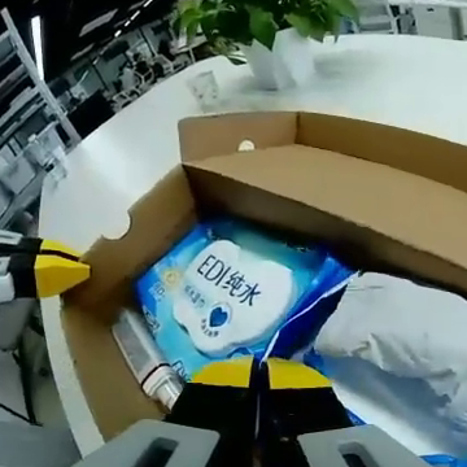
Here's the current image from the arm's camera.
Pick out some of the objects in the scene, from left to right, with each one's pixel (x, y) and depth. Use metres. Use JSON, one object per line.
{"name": "white tube", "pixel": [130, 331], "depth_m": 0.196}
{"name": "office chair", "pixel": [132, 90], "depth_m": 4.495}
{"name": "white flower pot", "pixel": [289, 64], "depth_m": 0.482}

